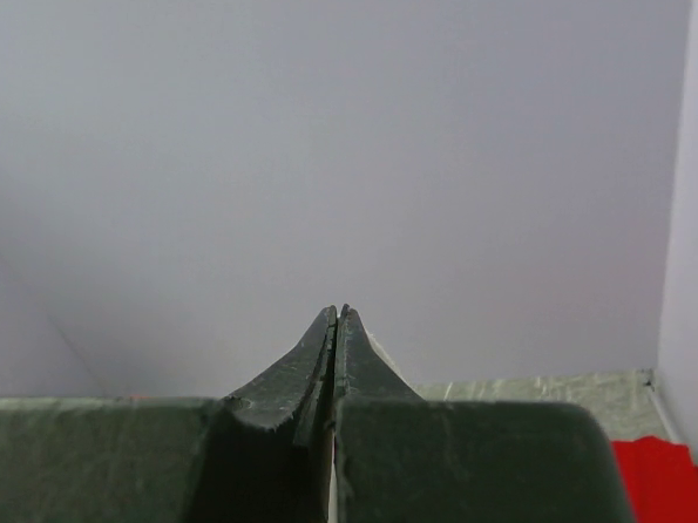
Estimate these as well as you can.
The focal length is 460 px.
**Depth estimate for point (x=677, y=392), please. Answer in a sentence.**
The camera depth at point (x=677, y=392) is 28.0 inches.

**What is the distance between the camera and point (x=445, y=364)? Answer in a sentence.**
Point (x=445, y=364) appears at a camera distance of 34.4 inches.

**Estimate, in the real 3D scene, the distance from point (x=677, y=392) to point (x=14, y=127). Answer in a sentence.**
Point (x=677, y=392) and point (x=14, y=127) are 45.4 inches apart.

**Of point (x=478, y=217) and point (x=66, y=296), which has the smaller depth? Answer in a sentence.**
From the camera's viewpoint, the closer of point (x=478, y=217) and point (x=66, y=296) is point (x=478, y=217).

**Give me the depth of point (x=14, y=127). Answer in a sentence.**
Along the camera's viewing axis, point (x=14, y=127) is 29.9 inches out.

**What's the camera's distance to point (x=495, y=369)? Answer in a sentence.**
The distance from the camera to point (x=495, y=369) is 33.9 inches.

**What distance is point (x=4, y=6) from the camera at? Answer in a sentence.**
As far as I can tell, point (x=4, y=6) is 25.8 inches from the camera.

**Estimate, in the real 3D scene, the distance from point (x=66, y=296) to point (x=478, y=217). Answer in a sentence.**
Point (x=478, y=217) lies at a distance from point (x=66, y=296) of about 32.9 inches.

